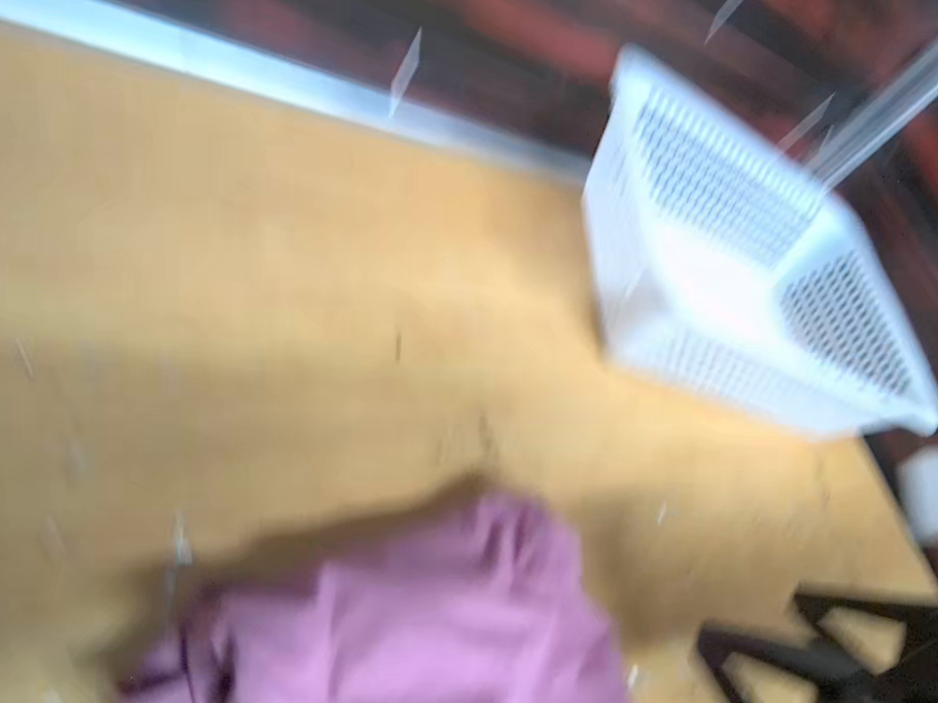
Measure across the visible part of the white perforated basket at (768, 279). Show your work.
Real size: about 36.0 cm
Edges: (590, 174), (931, 430)
Size in pixels = sqrt((931 - 590)^2 + (430 - 174)^2) = 426 px
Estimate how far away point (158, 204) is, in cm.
31.0
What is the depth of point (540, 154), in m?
0.55
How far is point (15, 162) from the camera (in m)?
0.28
